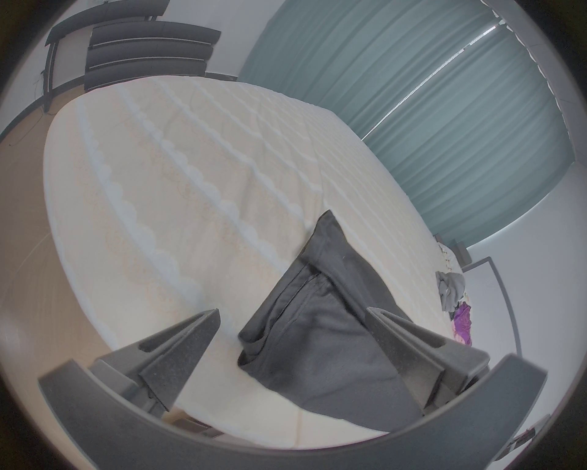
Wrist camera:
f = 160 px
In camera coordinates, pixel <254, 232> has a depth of 0.159 metres.
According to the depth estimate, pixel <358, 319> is 0.163 metres from the camera.
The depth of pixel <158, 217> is 0.108 metres.
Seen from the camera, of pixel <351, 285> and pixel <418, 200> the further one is pixel <418, 200>.
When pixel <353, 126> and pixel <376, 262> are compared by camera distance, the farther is pixel <353, 126>.
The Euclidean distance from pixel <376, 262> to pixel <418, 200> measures 1.581 metres.
